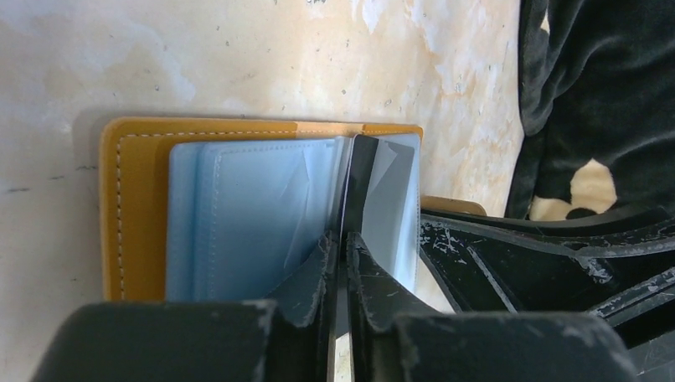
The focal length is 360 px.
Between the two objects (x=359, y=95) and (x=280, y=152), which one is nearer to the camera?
(x=280, y=152)

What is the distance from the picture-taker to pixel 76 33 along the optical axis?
0.230 ft

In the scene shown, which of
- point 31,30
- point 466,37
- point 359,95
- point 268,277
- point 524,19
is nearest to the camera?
point 31,30

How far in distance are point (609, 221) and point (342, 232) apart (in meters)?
0.135

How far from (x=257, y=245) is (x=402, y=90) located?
111 millimetres

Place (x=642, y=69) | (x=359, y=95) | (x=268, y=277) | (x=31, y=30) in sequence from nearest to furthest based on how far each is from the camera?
(x=31, y=30), (x=268, y=277), (x=359, y=95), (x=642, y=69)

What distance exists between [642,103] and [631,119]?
0.66 inches

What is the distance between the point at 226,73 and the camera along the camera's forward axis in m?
0.098

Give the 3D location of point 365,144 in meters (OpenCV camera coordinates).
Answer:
(0.012, -0.019, 0.149)

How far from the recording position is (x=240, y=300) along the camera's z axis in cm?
10.3

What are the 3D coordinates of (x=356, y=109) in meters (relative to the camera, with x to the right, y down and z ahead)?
(0.008, -0.034, 0.149)

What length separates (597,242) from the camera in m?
0.153

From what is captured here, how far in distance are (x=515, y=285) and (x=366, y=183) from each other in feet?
0.294

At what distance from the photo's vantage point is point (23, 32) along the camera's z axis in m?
0.064

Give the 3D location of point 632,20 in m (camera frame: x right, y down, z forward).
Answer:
(0.257, -0.148, 0.309)

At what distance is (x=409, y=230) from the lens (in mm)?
175

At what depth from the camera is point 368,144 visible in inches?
5.92

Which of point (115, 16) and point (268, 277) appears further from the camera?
point (268, 277)

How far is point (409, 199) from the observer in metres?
0.171

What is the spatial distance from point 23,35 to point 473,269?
7.16 inches

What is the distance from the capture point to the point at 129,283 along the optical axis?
86 mm

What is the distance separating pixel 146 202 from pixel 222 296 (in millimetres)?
32
